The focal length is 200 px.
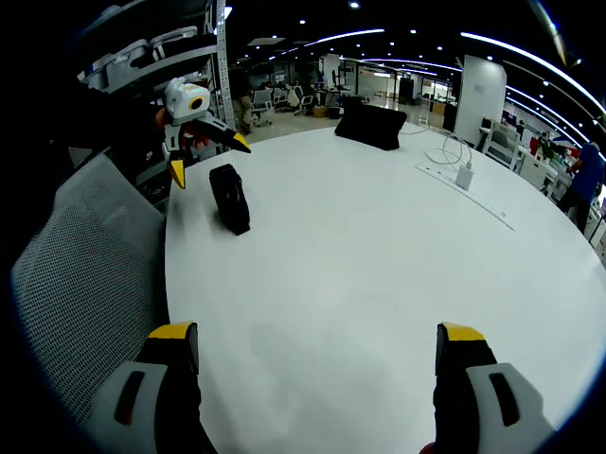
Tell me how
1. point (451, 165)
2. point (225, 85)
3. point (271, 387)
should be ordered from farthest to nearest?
1. point (225, 85)
2. point (451, 165)
3. point (271, 387)

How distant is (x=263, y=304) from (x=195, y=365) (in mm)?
133

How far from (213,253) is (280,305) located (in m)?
0.132

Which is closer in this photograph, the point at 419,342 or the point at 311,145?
the point at 419,342

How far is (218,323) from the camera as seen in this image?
0.605 ft

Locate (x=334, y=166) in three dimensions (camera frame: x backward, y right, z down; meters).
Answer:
(-0.446, 0.056, -0.152)

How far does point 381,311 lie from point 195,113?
16.06 inches

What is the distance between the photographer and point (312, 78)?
180.81 inches

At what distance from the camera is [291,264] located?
243 mm

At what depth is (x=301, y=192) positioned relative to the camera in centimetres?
36.5

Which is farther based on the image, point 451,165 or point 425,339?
point 451,165

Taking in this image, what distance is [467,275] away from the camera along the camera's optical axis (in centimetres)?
20.6

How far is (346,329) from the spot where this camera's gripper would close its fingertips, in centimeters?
6.9

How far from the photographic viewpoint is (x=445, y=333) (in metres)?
0.081

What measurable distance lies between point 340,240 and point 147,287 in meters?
0.288

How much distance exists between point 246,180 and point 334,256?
0.935 feet

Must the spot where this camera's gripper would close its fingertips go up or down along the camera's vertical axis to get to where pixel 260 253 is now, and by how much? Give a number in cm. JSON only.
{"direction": "up", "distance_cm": 3.5}

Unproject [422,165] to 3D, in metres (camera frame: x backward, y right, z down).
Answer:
(-0.449, 0.295, -0.175)

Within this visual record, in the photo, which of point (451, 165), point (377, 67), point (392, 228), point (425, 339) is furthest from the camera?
point (377, 67)

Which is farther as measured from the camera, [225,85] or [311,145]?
[225,85]

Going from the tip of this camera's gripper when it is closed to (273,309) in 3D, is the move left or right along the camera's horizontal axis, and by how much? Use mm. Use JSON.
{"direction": "left", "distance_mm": 43}

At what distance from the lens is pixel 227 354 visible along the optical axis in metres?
0.160

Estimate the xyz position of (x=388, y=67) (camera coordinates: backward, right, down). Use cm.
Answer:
(-415.3, 233.5, -494.2)

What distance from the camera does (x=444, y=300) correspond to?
7.36 inches

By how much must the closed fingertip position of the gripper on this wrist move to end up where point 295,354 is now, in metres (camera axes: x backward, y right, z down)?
(-0.037, -0.018, 0.051)

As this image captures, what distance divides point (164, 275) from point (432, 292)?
0.387 meters

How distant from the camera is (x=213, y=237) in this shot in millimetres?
287
